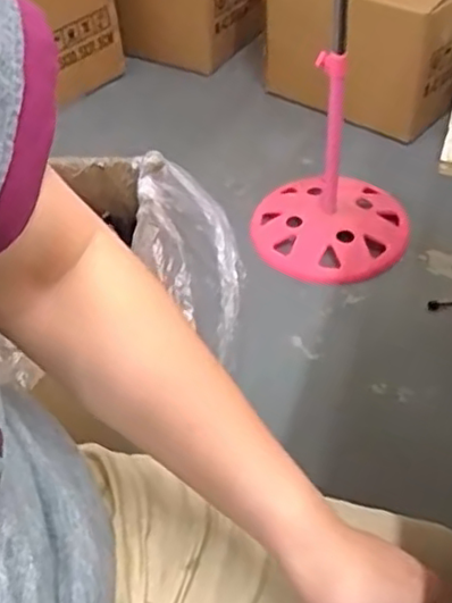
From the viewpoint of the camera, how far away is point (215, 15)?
177.4cm

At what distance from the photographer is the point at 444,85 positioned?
5.083ft

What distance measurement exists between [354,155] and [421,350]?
1.908 ft

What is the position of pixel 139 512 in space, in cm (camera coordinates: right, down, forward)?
(-5.1, 12.4, 42.8)

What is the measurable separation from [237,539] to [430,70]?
4.380ft

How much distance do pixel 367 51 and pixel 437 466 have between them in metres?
0.906

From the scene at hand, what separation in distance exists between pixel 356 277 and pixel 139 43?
94.3cm

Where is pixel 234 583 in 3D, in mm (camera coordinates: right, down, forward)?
(4, 163, 427)

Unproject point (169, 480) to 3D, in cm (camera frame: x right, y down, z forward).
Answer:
(-3.6, 11.4, 46.5)

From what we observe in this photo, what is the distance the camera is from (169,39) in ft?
6.038

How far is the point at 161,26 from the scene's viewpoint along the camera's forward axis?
181.9 centimetres

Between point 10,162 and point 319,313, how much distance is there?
42.65 inches

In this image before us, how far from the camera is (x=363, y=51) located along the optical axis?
157.2cm

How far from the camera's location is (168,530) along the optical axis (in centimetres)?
42.8

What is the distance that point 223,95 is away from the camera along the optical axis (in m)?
1.826

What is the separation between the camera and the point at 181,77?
6.192 ft

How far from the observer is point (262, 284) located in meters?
1.375

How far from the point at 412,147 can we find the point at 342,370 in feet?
2.052
